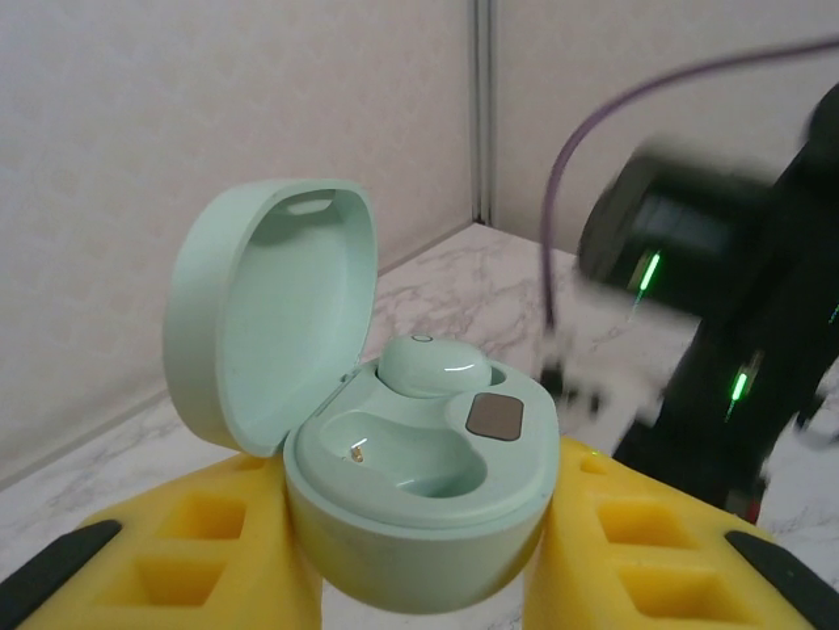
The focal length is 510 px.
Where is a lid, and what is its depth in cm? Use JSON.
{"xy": [270, 315], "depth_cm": 8.4}
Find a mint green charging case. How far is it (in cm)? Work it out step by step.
Location: (417, 505)
Endpoints: (196, 221), (515, 573)
Size in pixels = sqrt((515 - 196)**2 + (573 - 221)**2) = 475 px
True size ~ 5.9 cm
Distance from the camera = focal length * true size / size in pixels = 510 * 5.9 / 475 = 6.3 cm
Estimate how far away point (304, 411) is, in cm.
8.4
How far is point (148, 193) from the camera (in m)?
0.55
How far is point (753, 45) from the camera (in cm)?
59.6
